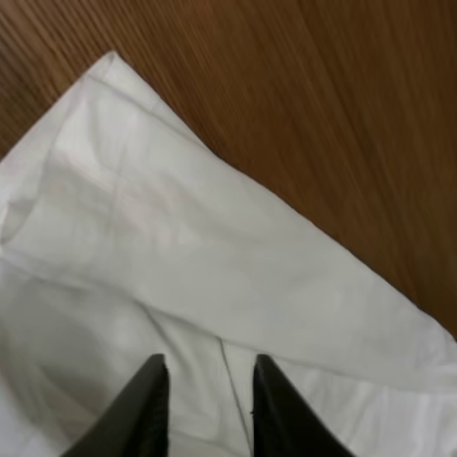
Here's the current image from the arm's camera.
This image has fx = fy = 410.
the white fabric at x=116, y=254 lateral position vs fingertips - 1.5 in to the left
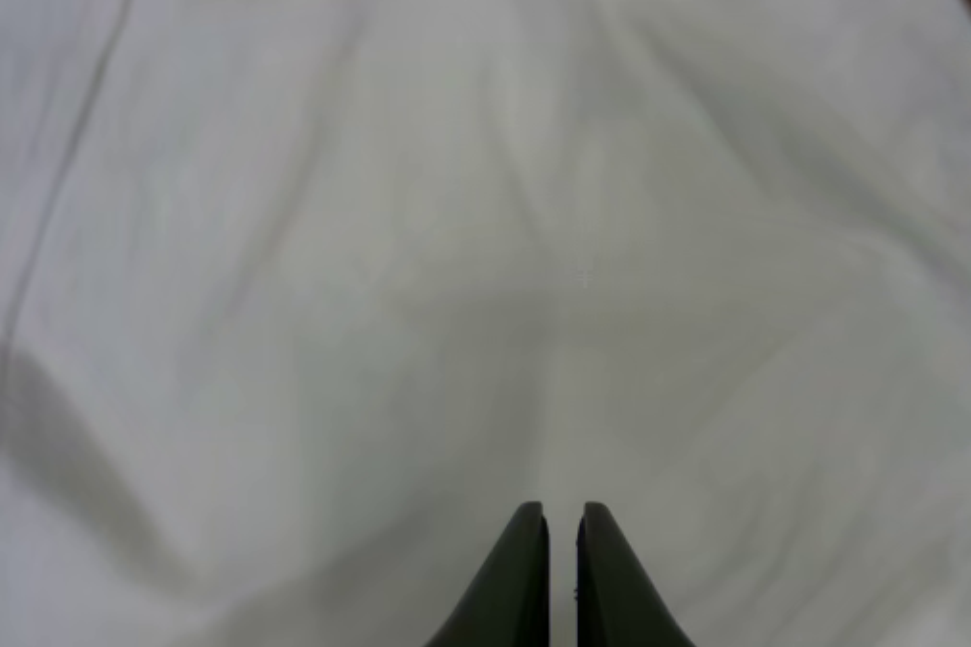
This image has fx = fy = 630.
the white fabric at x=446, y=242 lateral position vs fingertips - 1.3 in to the left
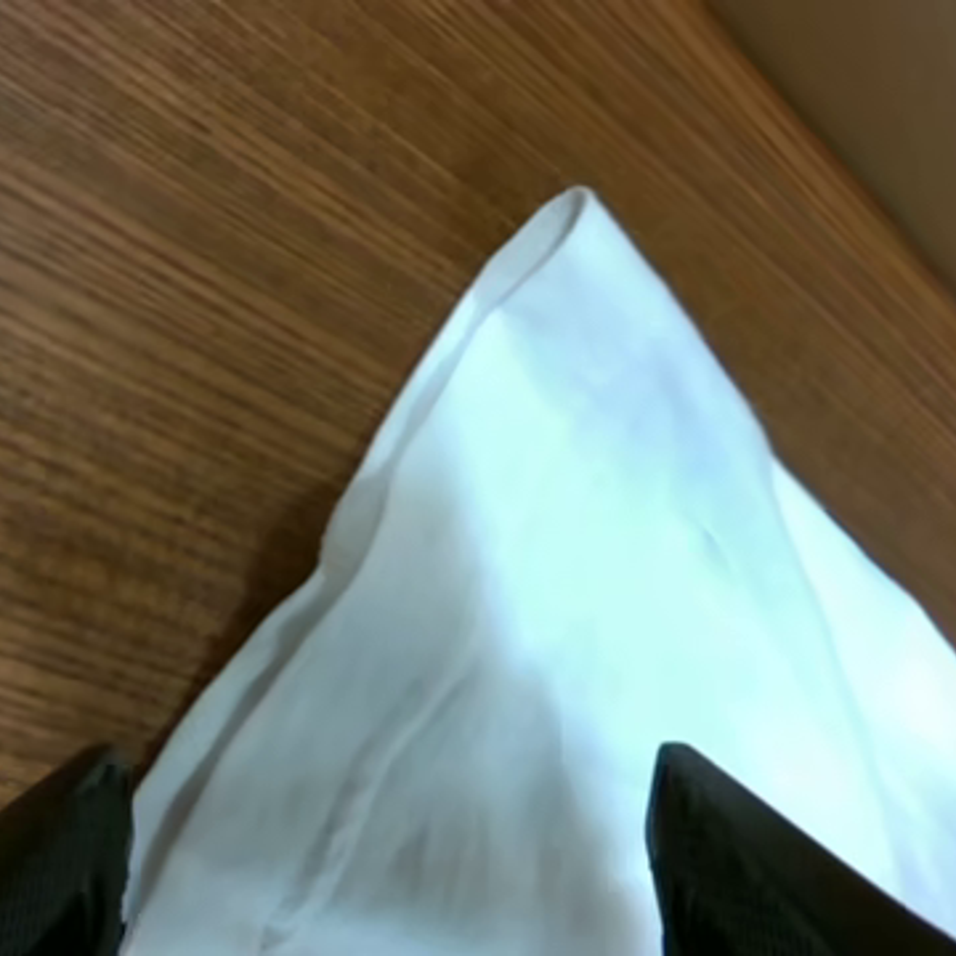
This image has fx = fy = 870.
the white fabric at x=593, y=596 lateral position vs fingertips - 1.4 in to the right
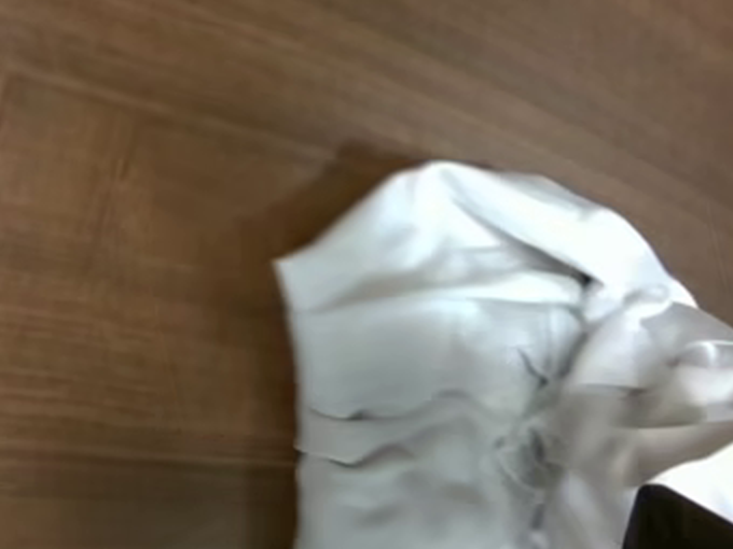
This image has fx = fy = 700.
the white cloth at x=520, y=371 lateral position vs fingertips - 3.0 in to the right
